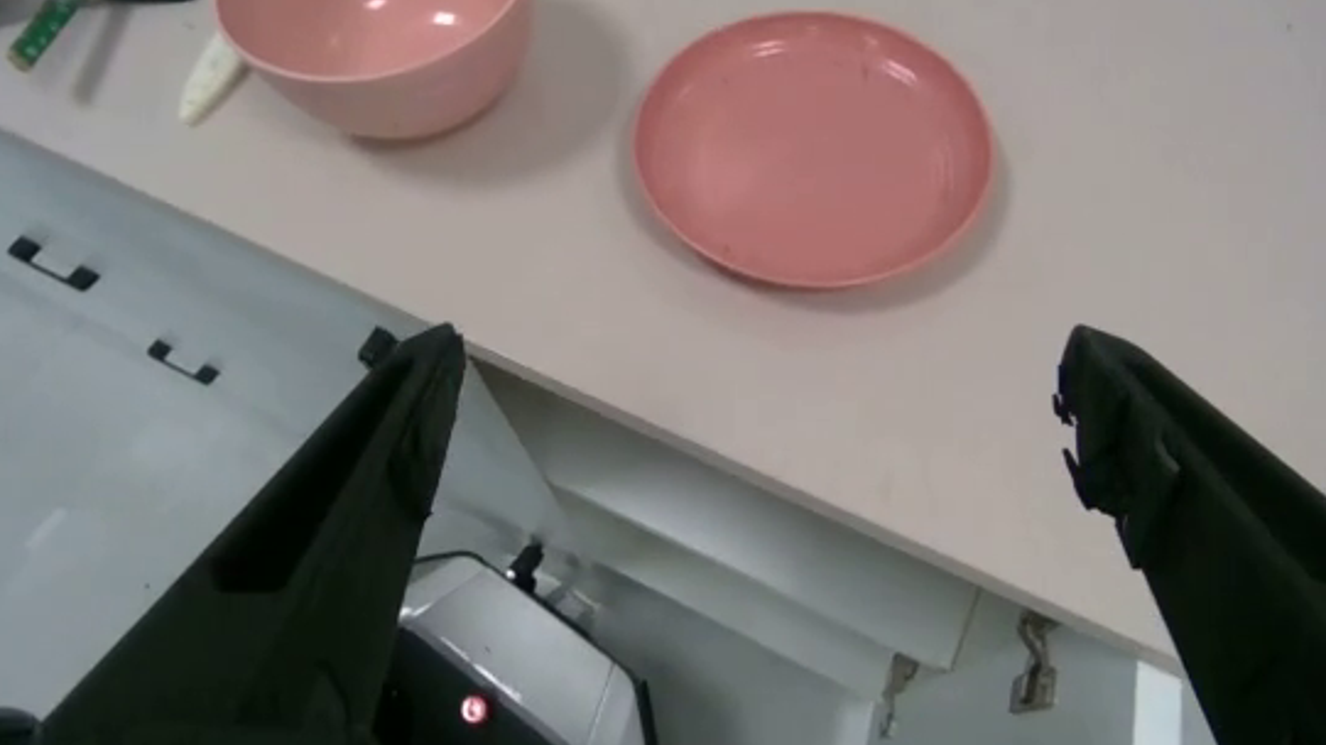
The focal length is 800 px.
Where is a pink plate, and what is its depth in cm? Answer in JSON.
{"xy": [814, 148], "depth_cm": 39.2}
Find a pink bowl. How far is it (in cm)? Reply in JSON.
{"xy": [376, 20], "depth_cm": 41.9}
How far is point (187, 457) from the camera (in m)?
1.17
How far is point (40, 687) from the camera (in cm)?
106.6
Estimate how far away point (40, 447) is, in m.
1.20
